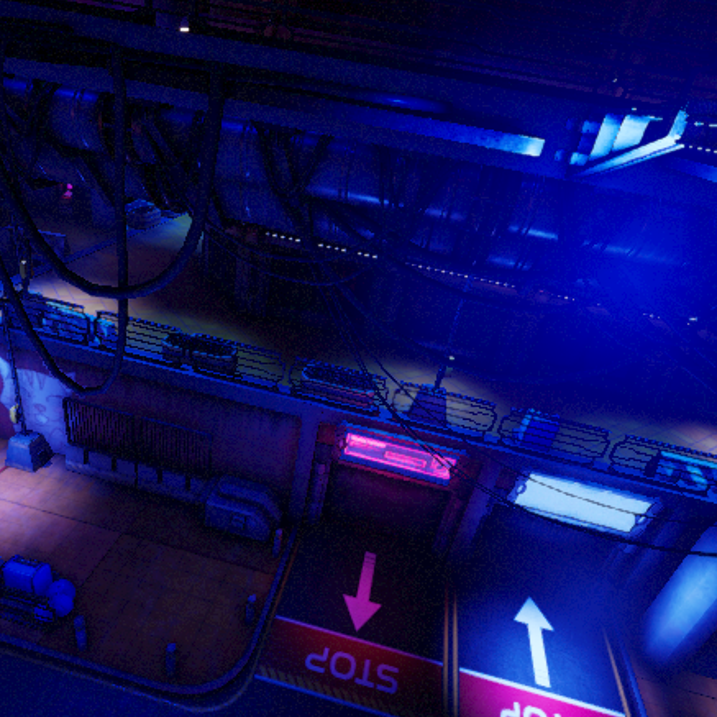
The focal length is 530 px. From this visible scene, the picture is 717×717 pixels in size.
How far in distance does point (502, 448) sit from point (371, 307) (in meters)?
7.66

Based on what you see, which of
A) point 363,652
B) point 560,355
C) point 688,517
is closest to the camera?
point 363,652

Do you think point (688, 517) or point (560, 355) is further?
point (560, 355)

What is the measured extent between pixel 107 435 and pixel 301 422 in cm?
645

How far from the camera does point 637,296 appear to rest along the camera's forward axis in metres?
7.85

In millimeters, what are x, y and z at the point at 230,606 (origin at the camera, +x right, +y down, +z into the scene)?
(-3516, 6804, 13680)

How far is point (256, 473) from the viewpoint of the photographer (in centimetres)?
1663

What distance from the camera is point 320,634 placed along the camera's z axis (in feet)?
44.9

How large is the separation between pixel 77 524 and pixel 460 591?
11.9m

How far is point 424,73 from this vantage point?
5.39 metres

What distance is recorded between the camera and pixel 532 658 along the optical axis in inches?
564

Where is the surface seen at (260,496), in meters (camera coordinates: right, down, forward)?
(-3.05, 4.27, 15.68)

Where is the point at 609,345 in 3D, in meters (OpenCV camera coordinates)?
(8.97, -0.38, 19.57)

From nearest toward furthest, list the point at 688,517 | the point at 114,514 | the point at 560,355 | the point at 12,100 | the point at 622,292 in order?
the point at 12,100 → the point at 622,292 → the point at 688,517 → the point at 114,514 → the point at 560,355

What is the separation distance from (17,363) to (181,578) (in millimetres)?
8758

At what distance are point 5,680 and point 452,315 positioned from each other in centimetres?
1703

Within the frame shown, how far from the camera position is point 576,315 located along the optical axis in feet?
62.9

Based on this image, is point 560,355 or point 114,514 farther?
point 560,355

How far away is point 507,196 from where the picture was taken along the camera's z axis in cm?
653

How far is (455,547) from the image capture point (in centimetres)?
1625

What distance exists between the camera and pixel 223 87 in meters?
3.41

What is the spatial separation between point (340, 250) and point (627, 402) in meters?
11.8
